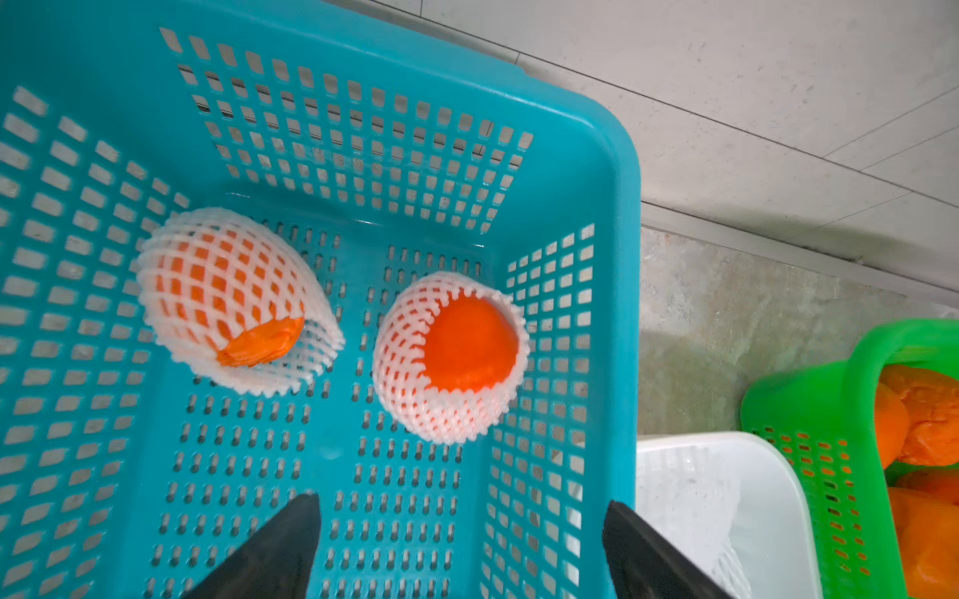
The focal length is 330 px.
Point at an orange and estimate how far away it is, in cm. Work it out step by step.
Position in the image: (471, 346)
Edges: (424, 340), (518, 347)
Apparent span = √((518 − 424)² + (347 − 340)²) = 94 px
Real span ≈ 4.3 cm
Distance from the camera = focal length × real span ÷ apparent span = 330 × 4.3 ÷ 94 = 15.1 cm
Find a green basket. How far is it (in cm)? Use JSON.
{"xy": [807, 410], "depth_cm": 22.2}
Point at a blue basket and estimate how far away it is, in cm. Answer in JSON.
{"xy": [414, 160], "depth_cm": 18.4}
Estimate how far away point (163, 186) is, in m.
0.176
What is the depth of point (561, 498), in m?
0.154
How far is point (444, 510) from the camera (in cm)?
21.1
